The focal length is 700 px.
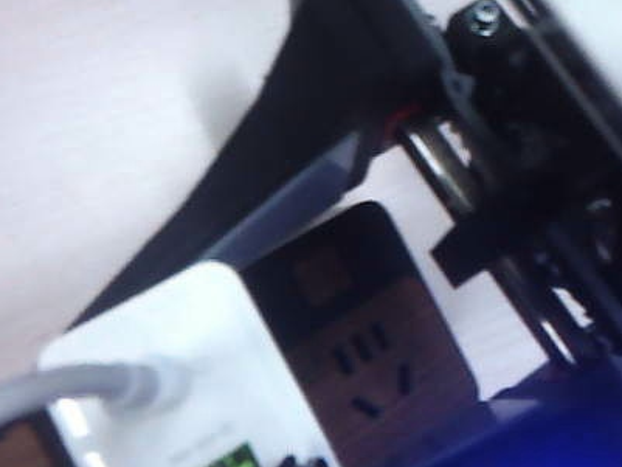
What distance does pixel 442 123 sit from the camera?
0.13 meters

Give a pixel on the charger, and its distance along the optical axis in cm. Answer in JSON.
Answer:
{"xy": [191, 388], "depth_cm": 10.2}

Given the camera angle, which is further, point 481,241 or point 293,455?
point 481,241

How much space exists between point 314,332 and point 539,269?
0.07 metres

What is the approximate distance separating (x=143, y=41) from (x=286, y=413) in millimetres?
142

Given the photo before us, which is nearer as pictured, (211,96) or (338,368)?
(338,368)

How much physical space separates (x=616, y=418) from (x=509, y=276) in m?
0.03

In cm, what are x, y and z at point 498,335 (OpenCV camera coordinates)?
(6.4, 3.5, 24.0)

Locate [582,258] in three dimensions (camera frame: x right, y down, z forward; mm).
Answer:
(47, 4, 120)

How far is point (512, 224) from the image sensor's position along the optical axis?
0.404ft

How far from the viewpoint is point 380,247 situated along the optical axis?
0.621 ft

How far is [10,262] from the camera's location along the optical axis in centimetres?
19.6

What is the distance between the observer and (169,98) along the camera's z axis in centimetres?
21.0

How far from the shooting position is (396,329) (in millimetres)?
189

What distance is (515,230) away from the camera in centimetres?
12.4

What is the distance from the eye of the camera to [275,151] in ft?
0.40

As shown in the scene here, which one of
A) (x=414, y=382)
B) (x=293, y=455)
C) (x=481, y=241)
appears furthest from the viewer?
(x=414, y=382)
